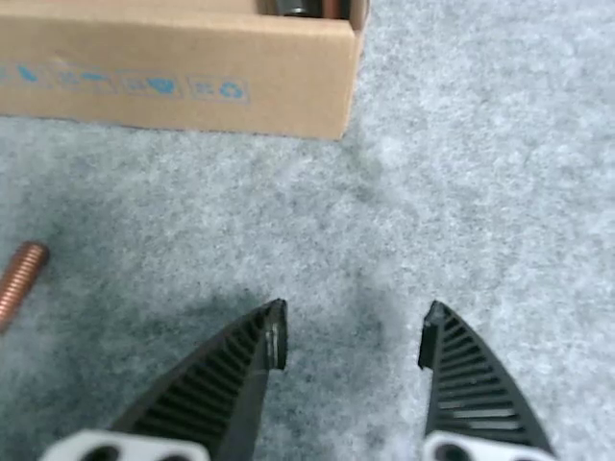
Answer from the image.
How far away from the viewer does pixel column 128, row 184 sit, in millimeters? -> about 155 mm
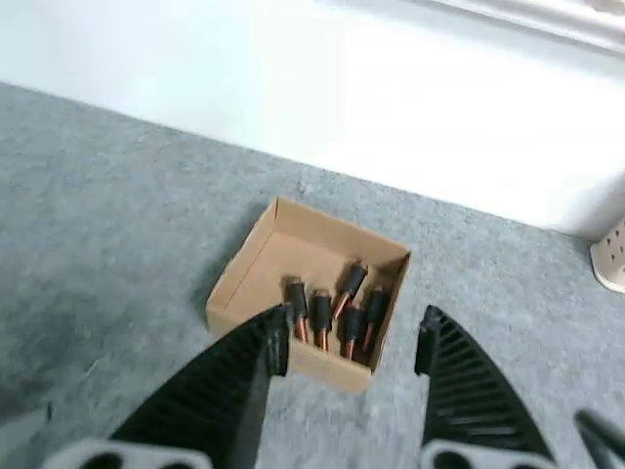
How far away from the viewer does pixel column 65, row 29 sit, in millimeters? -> about 512 mm
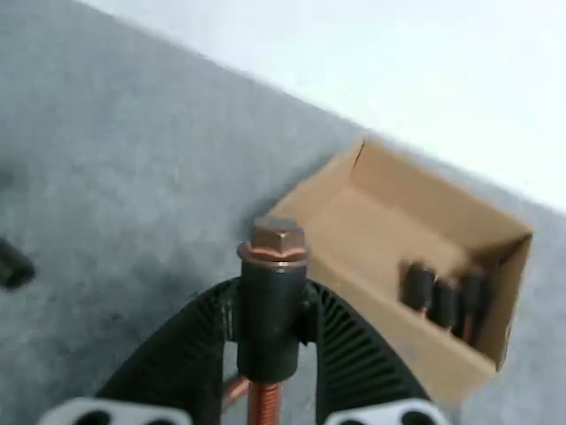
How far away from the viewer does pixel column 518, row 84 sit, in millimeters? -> about 384 mm
